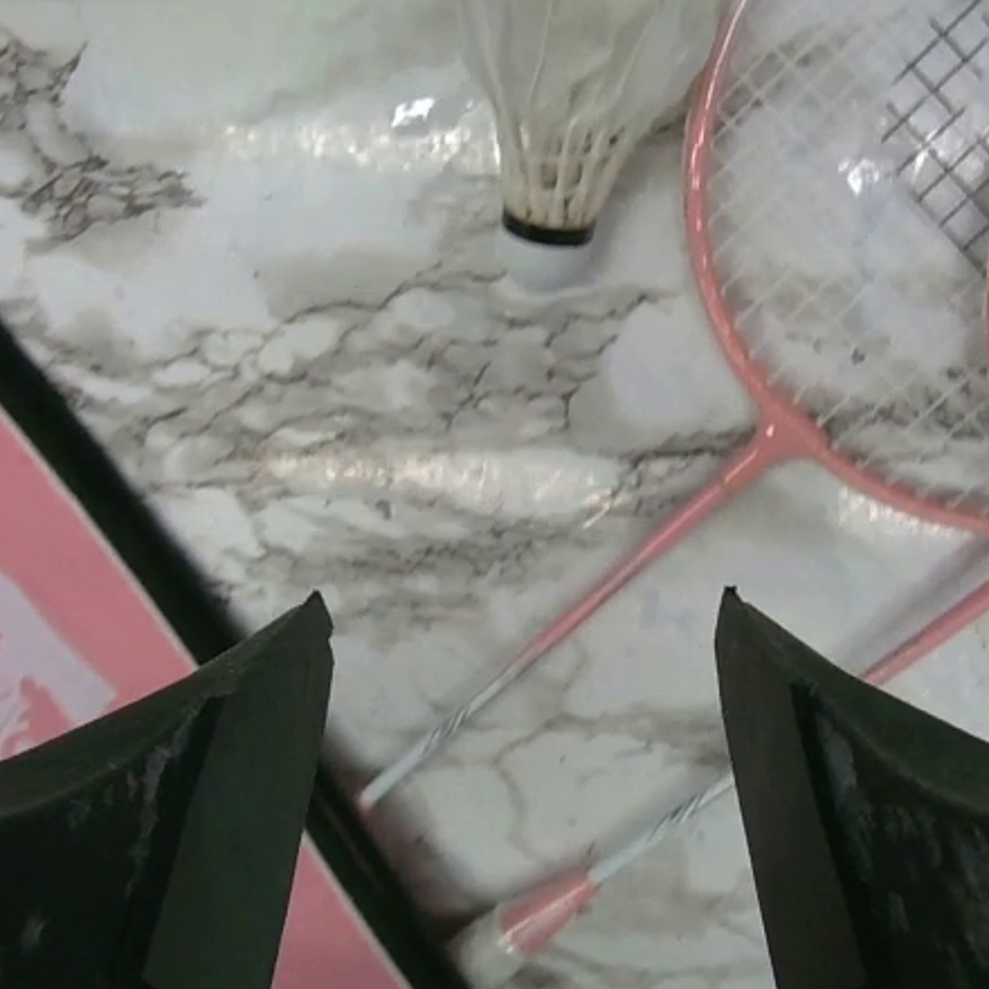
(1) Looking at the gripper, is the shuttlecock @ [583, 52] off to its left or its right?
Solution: right
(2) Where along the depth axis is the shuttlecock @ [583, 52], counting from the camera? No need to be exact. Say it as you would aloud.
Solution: twenty centimetres
